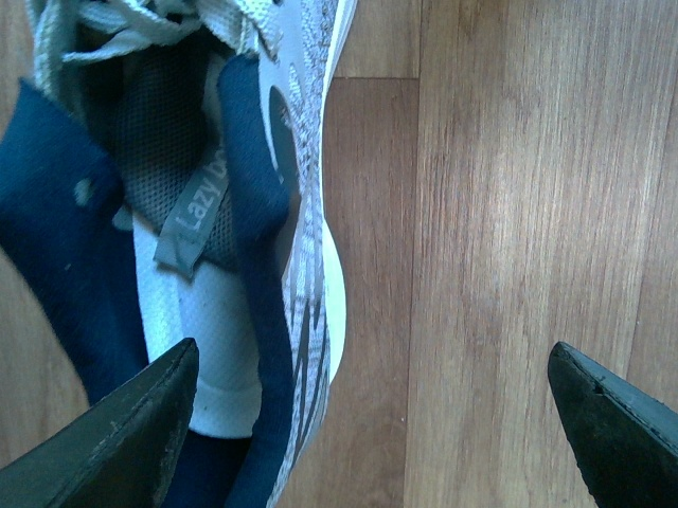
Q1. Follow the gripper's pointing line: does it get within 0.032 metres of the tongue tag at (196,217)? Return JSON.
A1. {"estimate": false}

